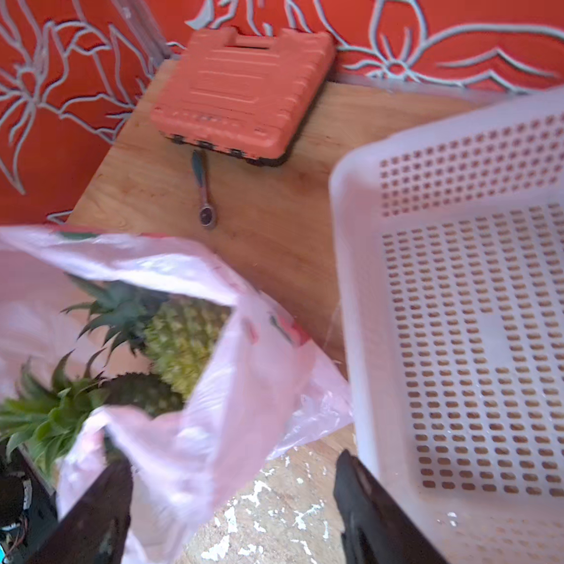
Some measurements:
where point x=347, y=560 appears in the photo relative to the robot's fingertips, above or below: Below.
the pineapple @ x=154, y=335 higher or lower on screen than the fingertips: Higher.
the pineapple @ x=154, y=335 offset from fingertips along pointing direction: 23.0 centimeters.
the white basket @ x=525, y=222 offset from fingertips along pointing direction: 27.9 centimeters.
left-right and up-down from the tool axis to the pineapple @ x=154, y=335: Left by 8.8 centimeters; down by 11.1 centimeters.
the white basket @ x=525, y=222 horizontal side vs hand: Right.
